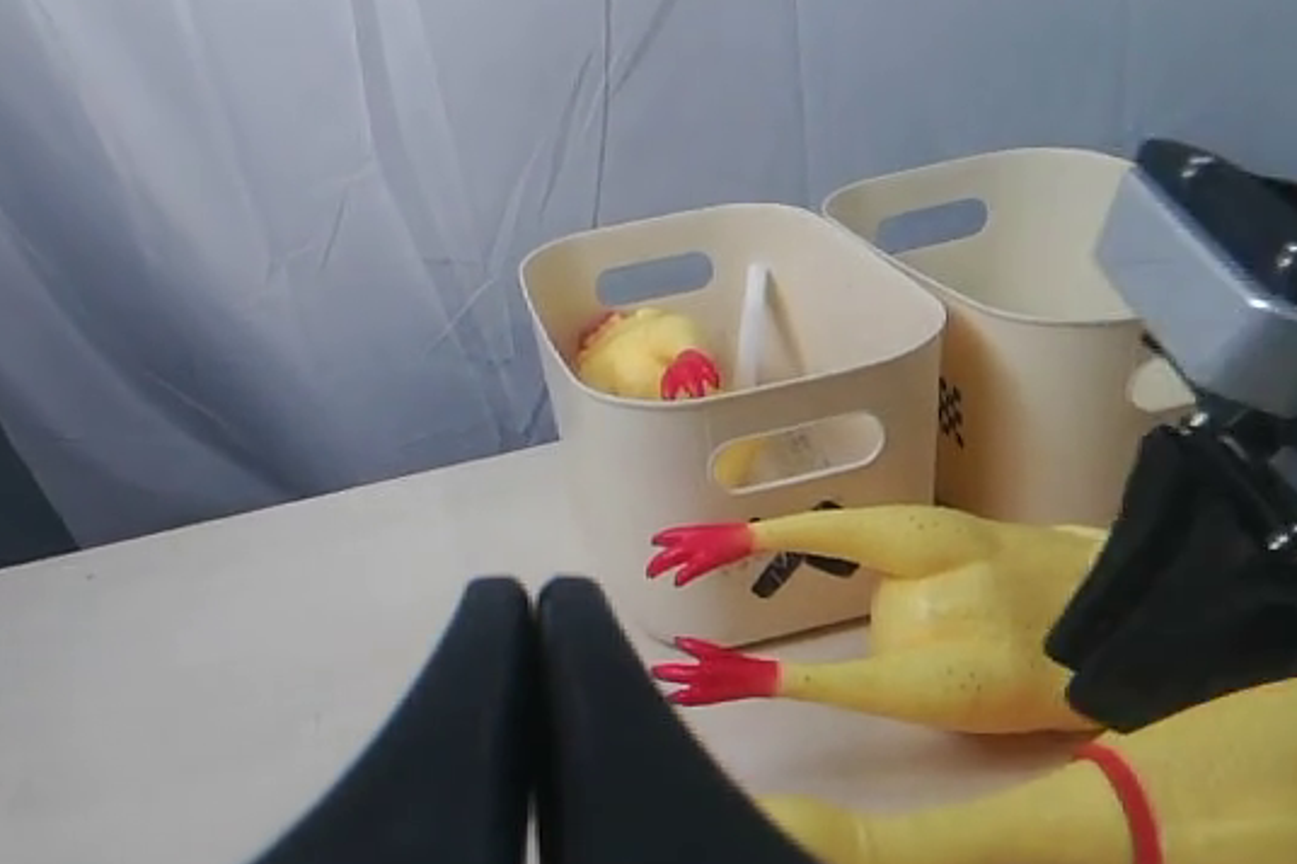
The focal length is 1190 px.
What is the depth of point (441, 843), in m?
0.07
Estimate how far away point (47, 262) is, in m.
0.91
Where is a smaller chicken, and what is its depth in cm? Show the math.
Pixel: (971, 596)
Opposite edges: (867, 712), (878, 507)
Span in pixels = √((878 − 867)² + (712 − 507)²) = 205 px
True span ≈ 8.2 cm
Distance from the camera = focal length × true span / span in pixels = 1190 × 8.2 / 205 = 47.6 cm
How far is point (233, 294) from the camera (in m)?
0.91
